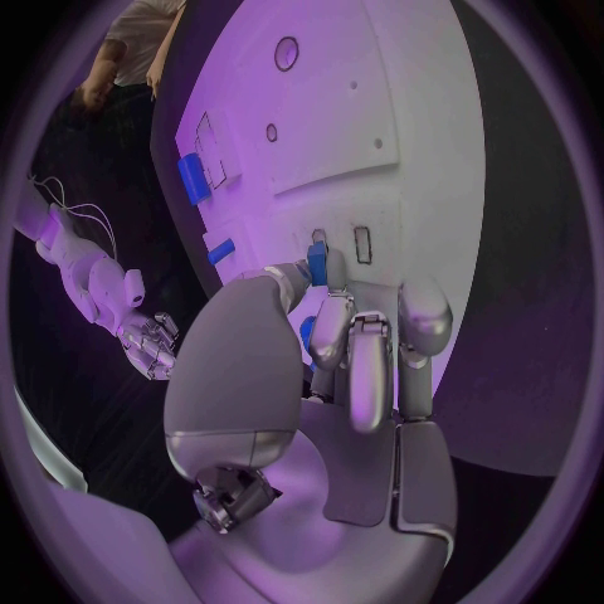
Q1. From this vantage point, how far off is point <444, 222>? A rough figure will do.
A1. Looking through the camera, point <444, 222> is about 8 centimeters away.

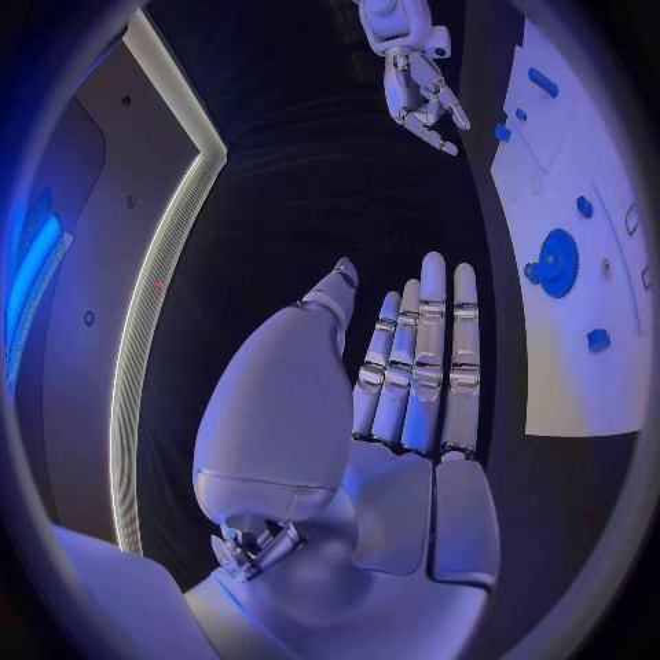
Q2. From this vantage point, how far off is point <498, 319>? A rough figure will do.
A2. Looking through the camera, point <498, 319> is about 26 centimeters away.

